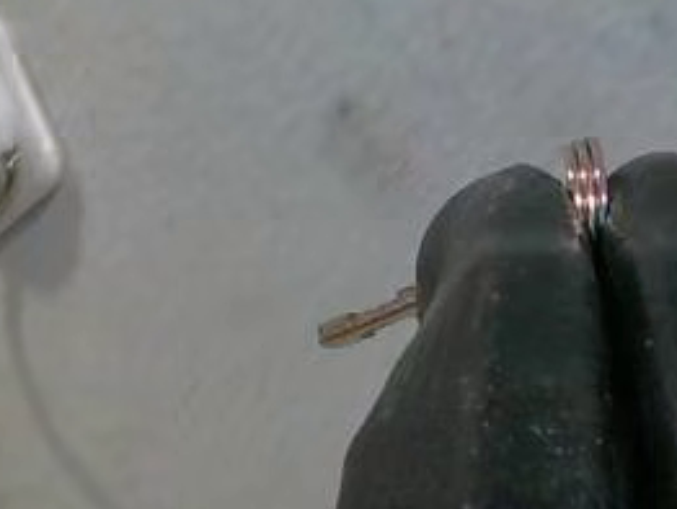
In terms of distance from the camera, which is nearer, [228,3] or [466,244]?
[466,244]

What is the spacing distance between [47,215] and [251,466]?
0.248ft

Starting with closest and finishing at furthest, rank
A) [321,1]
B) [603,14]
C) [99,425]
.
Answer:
[603,14]
[321,1]
[99,425]

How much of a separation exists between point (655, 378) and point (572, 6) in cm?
10.1

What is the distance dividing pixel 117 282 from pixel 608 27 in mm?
128

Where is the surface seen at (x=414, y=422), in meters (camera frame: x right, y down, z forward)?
(0.005, 0.010, 0.065)

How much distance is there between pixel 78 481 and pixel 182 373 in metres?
0.048

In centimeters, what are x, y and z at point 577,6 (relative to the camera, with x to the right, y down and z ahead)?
(3.6, -3.8, 15.3)

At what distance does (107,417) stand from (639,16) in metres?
0.154

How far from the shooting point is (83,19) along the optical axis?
228 mm

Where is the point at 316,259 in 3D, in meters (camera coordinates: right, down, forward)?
(-0.004, 0.001, 0.197)

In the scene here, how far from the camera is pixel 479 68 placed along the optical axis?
0.546 ft

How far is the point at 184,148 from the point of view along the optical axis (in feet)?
0.706

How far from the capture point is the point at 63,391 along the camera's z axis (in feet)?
0.835

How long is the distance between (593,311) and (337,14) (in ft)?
0.402

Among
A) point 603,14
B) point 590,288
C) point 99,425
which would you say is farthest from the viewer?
point 99,425

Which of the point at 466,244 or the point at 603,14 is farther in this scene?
the point at 603,14

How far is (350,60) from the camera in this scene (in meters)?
0.183

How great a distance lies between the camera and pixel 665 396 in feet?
0.206

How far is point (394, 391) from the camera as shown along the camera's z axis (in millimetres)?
71

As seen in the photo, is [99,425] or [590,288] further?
[99,425]

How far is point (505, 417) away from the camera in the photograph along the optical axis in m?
0.062

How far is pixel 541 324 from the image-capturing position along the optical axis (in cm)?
6.9
